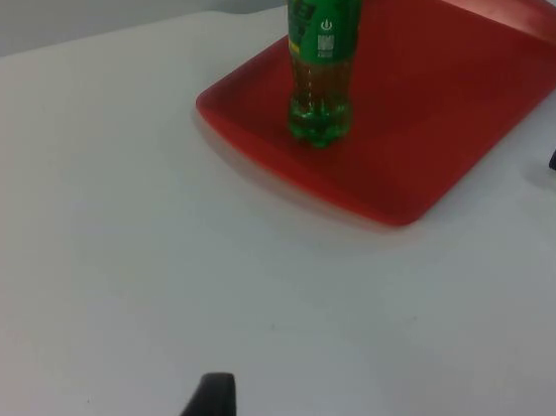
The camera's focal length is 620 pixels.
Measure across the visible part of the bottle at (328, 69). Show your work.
Real size: about 4.9 cm
Opposite edges: (293, 69), (351, 69)
Apparent size = 351 - 293 = 58 px
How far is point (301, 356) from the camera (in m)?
0.44
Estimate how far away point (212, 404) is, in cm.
9.9
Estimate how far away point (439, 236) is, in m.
0.51
